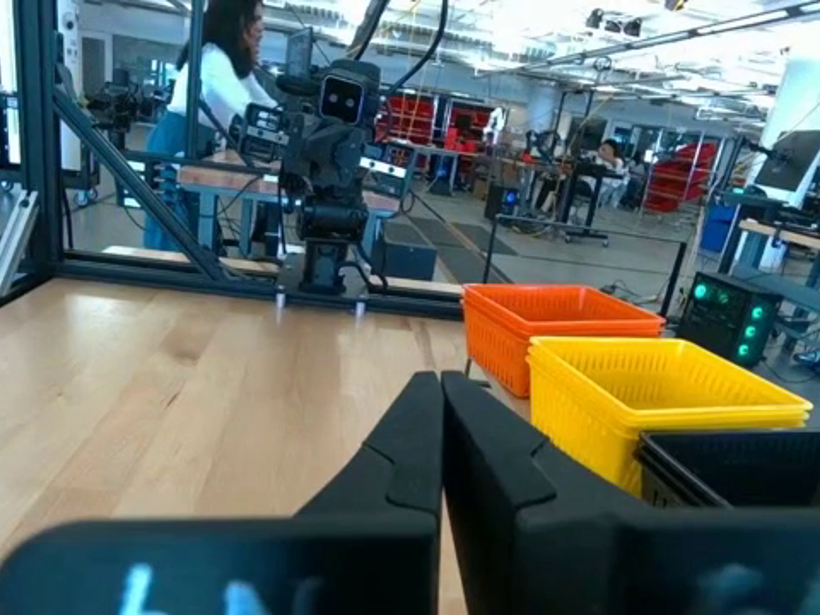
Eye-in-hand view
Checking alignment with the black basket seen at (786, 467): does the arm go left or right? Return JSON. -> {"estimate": "right"}
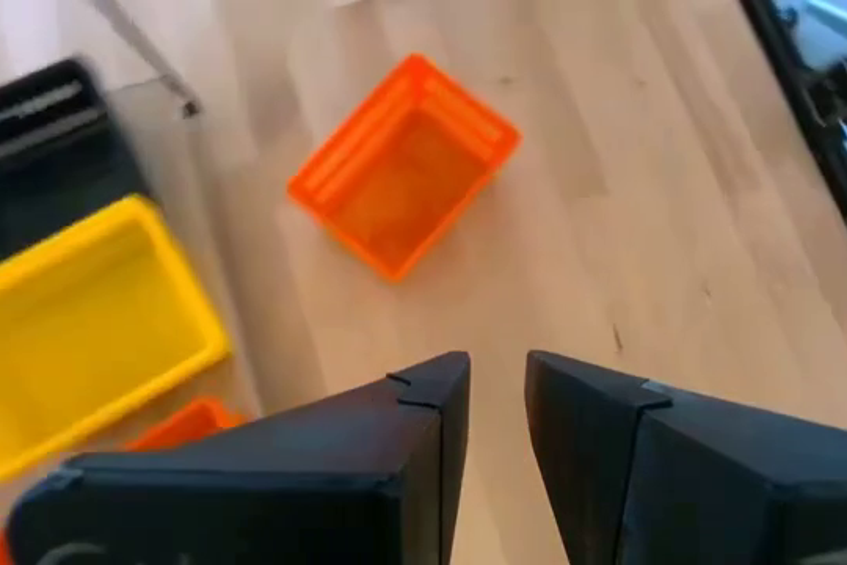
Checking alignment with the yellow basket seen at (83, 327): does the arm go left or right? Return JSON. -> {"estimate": "left"}
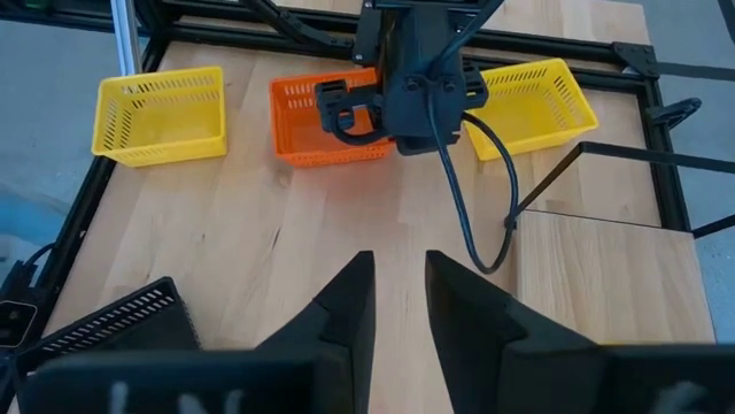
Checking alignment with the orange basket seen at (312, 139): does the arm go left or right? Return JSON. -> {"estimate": "left"}
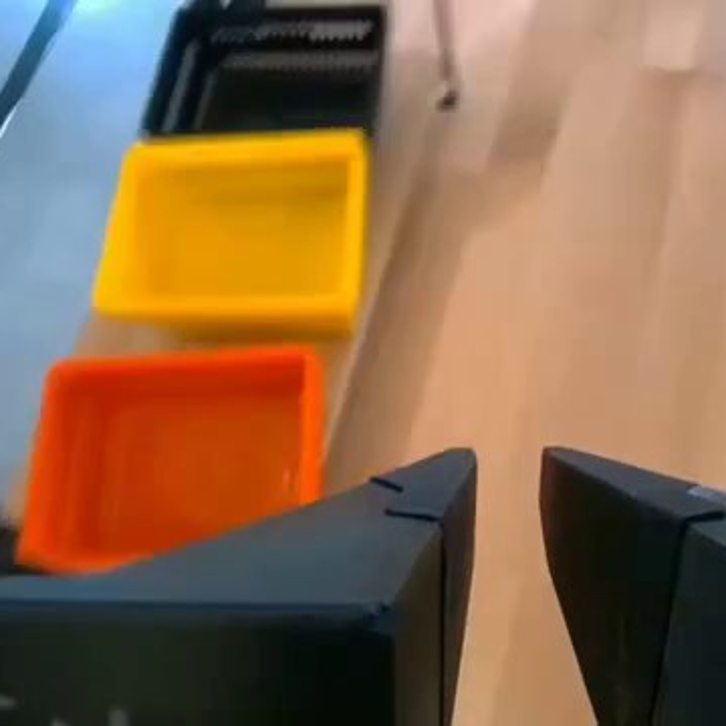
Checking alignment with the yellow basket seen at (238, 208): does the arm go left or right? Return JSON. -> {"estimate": "left"}
